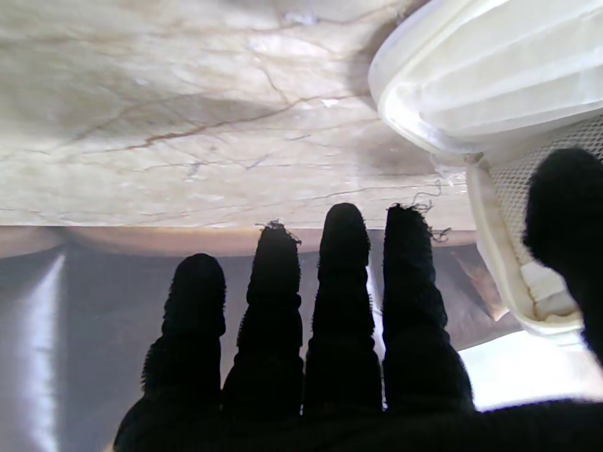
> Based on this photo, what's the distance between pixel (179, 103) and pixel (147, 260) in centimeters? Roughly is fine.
27 centimetres
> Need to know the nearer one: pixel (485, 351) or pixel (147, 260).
pixel (147, 260)
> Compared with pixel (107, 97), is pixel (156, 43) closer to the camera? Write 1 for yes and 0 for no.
1
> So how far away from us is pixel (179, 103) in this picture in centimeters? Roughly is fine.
16 centimetres
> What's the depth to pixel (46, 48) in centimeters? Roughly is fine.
12 centimetres
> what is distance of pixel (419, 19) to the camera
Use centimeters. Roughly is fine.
12 centimetres
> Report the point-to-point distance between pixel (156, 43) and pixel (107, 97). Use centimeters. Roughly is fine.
5 centimetres
